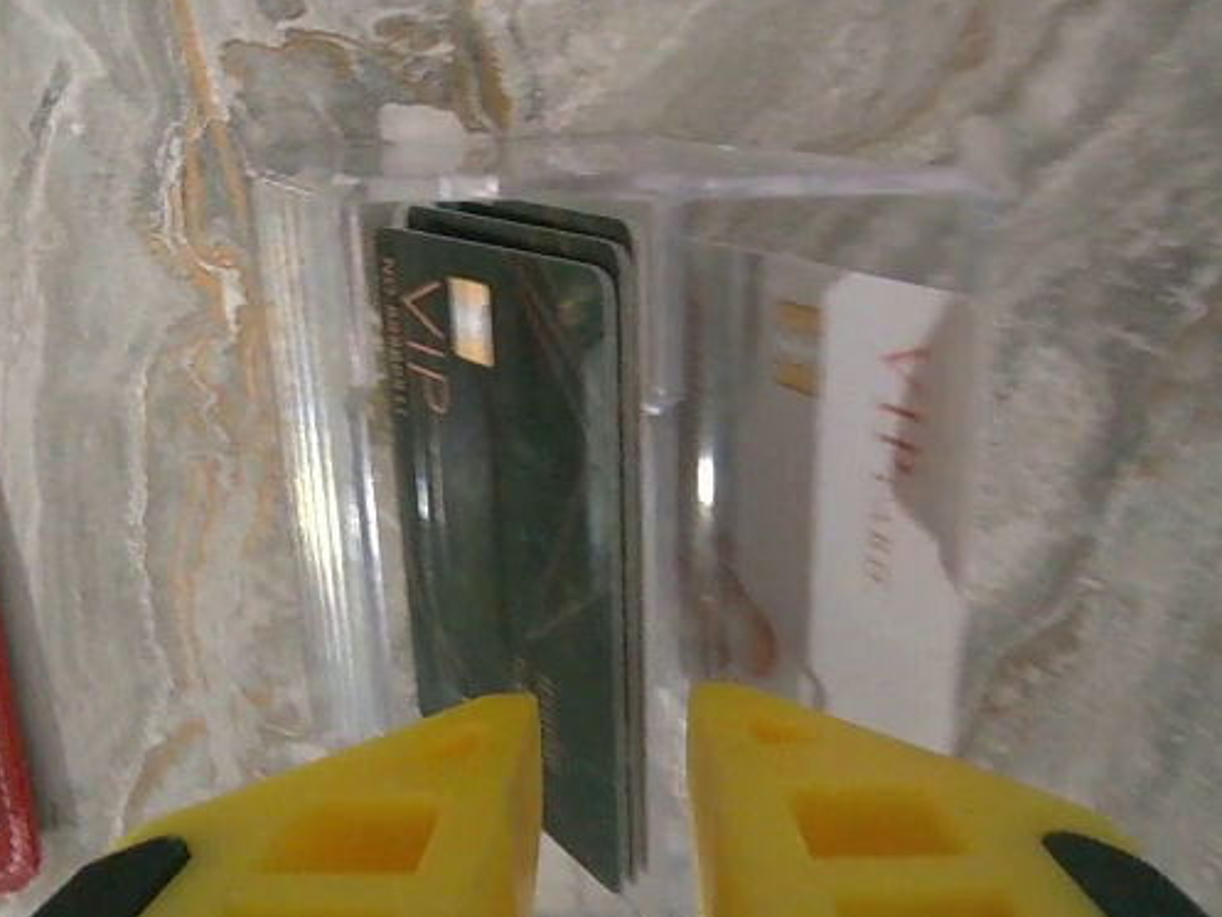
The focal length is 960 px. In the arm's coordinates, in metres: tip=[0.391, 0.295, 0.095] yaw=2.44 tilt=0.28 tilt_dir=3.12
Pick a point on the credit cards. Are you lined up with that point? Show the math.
Credit cards: pixel (515, 515)
Going straight down, the gripper lands at: (565, 598)
Error right in the picture ≈ -0.004 m
Error up in the picture ≈ 0.007 m
Picture right, in the arm's axes = (cos(yaw), sin(yaw)) = (cos(2.44), sin(2.44)) = (-0.764, 0.645)
Picture up, in the arm's axes = (-sin(yaw), cos(yaw)) = (-0.645, -0.764)
Move = error right · picture right + error up · picture up = -0.004 · (-0.764, 0.645) + 0.007 · (-0.645, -0.764) = (-0.001, -0.008) m
Goal = tip + move = (0.391, 0.295) + (-0.001, -0.008) = (0.390, 0.287) m
Distance to move = √((-0.001)² + (-0.008)²) = 0.008 m
Lined up (within 0.02 m)? 0.008 < 0.02, so yes
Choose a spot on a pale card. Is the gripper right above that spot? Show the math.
Pale card: pixel (859, 488)
Going straight down, the gripper lands at: (565, 598)
Error right in the picture ≈ 0.035 m
Error up in the picture ≈ 0.014 m
Picture right, in the arm's axes = (cos(yaw), sin(yaw)) = (cos(2.44), sin(2.44)) = (-0.764, 0.645)
Picture up, in the arm's axes = (-sin(yaw), cos(yaw)) = (-0.645, -0.764)
Move = error right · picture right + error up · picture up = 0.035 · (-0.764, 0.645) + 0.014 · (-0.645, -0.764) = (-0.036, 0.012) m
Goal = tip + move = (0.391, 0.295) + (-0.036, 0.012) = (0.355, 0.307) m
Distance to move = √((-0.036)² + 0.012²) = 0.038 m
Lined up (within 0.02 m)? 0.038 ≥ 0.02, so no
